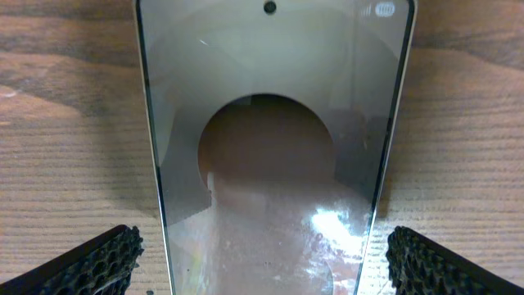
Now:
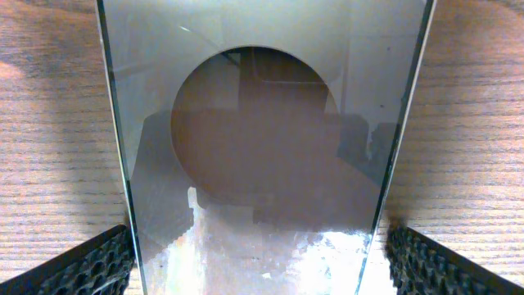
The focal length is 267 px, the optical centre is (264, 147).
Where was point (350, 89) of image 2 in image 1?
[344, 122]
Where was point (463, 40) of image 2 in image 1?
[437, 81]
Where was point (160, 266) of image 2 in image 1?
[187, 270]
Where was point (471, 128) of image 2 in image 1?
[450, 151]
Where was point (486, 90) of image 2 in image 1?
[460, 120]
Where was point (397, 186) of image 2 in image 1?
[387, 200]
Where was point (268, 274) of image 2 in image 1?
[278, 277]
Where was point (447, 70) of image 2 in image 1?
[425, 105]
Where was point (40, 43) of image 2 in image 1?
[94, 90]
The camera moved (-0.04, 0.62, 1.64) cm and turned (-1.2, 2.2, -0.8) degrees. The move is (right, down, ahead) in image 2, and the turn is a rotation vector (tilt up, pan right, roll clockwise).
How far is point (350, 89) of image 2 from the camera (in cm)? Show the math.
In image 1: (344, 122)
Lens distortion: small
Without the rotation = (344, 122) rotated by (1.2, -2.2, 0.8) degrees = (333, 118)
Shift in y = 118 - 89 = 29 px
Pixels from centre = 118 - 147 = -29 px
Depth = (focal length · move down - pixels from centre · move ahead) / shift = (267 · 0.62 - (-29) · 1.64) / 29 = (165.54 - (-47.56)) / 29 = 213.1 / 29 = 7.3 cm
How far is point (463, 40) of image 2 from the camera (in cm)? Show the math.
In image 1: (437, 81)
Lens distortion: small
Without the rotation = (437, 81) rotated by (1.2, -2.2, 0.8) degrees = (425, 79)
Shift in y = 79 - 40 = 39 px
Pixels from centre = 79 - 147 = -68 px
Depth = (focal length · move down - pixels from centre · move ahead) / shift = (267 · 0.62 - (-68) · 1.64) / 39 = (165.54 - (-111.52)) / 39 = 277.06 / 39 = 7.1 cm
